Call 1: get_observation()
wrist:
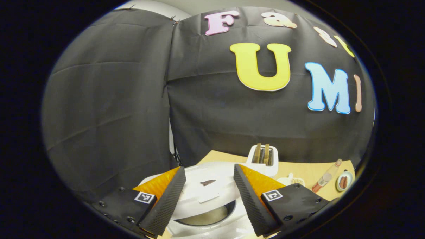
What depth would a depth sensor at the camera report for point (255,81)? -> About 54.5 cm from the camera.
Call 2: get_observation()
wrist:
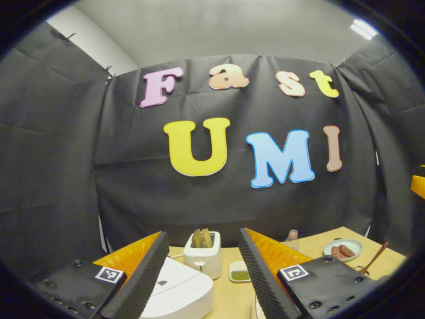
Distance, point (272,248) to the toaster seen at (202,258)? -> roughly 49.8 cm
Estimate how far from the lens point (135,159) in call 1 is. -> It's 61.1 cm away.
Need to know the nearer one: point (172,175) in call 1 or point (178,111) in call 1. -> That's point (172,175) in call 1.
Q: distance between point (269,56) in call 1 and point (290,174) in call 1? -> Straight line: 74.2 cm.
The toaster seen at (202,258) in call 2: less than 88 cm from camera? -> yes
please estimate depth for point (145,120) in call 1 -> I'd estimate 68.6 cm.
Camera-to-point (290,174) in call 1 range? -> 42.5 cm.
